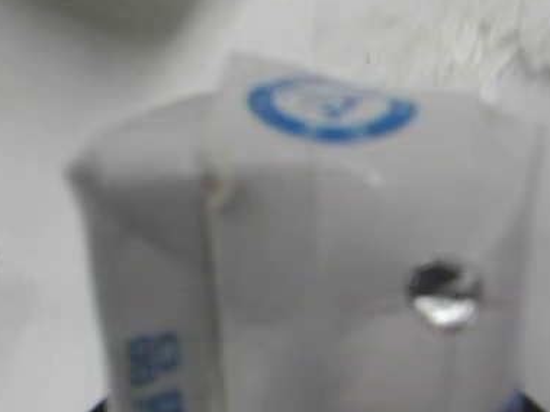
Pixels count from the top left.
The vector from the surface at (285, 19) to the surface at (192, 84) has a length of 0.042 m.
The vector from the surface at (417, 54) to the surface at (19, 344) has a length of 0.194 m.
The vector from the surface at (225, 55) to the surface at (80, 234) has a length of 0.090 m.
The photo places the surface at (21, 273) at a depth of 0.290 m.
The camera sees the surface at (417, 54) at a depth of 0.256 m.
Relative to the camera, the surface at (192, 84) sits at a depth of 0.269 m.
